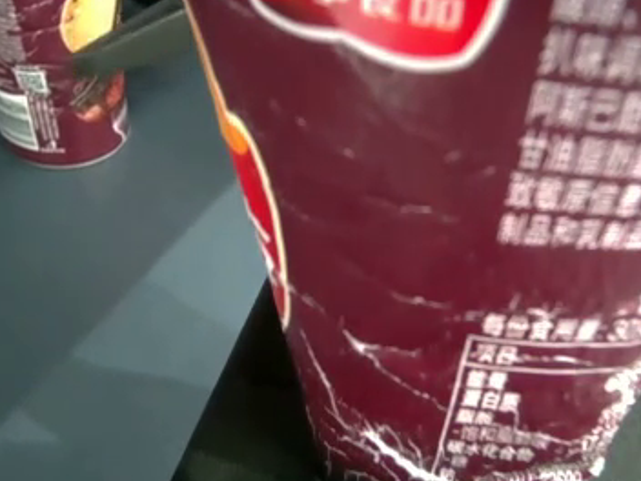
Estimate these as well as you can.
* **the spot at pixel <81, 263> depth:** 282 millimetres
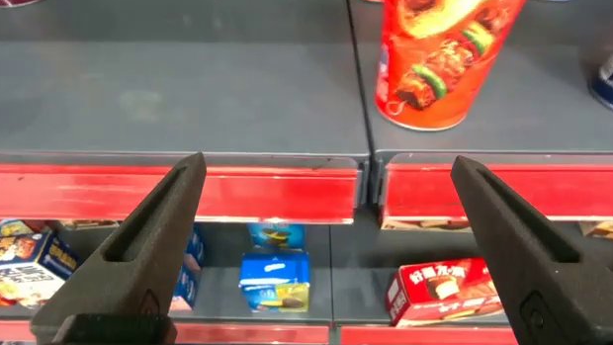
* **the spot at pixel <552, 210> depth:** 212 millimetres
